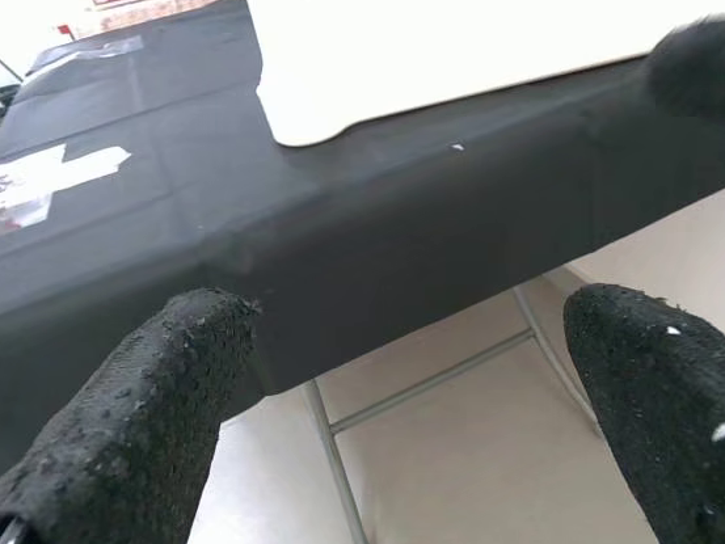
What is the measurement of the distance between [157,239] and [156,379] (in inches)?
9.37

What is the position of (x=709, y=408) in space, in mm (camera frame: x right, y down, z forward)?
(42, 16, 63)

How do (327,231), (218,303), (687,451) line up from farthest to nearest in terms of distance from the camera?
(327,231), (218,303), (687,451)

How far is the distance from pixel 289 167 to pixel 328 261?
7.0 cm

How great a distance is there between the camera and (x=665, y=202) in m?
0.360

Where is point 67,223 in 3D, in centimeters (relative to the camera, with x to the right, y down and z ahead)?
(-18.1, -3.0, 32.4)

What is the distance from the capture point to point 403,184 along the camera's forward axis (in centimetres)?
29.9

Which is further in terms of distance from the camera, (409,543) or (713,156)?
(409,543)

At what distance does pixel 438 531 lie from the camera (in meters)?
0.848

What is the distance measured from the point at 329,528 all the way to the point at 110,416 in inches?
35.37

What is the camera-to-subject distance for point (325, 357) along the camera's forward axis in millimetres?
334

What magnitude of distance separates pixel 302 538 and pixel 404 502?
17.6 centimetres

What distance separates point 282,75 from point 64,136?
0.252 m

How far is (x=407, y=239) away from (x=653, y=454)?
0.240m

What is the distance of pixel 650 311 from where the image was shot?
0.081m

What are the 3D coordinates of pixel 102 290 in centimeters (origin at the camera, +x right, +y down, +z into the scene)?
(-13.2, 0.9, 27.0)

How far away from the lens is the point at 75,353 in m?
0.269

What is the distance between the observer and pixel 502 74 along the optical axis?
344 mm

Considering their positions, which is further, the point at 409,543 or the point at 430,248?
the point at 409,543

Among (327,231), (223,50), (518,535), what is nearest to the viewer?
(327,231)

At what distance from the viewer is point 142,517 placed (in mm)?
62

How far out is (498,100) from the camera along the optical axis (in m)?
0.336

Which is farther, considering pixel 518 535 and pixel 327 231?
pixel 518 535
